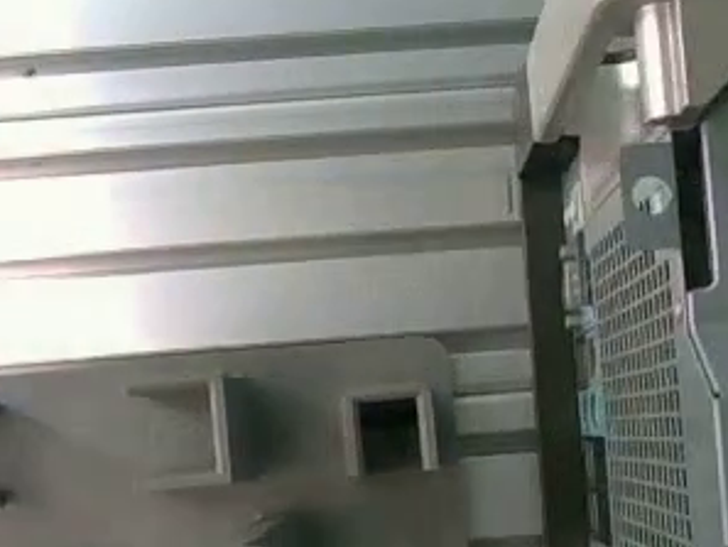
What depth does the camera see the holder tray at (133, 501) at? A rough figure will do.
36 cm
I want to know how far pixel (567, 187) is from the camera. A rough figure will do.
35 cm
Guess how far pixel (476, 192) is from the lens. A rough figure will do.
38 cm
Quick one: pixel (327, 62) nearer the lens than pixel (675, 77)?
no
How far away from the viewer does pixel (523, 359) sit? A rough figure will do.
37 cm
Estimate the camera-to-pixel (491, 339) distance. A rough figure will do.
37 cm
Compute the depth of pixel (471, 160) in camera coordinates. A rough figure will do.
38 cm
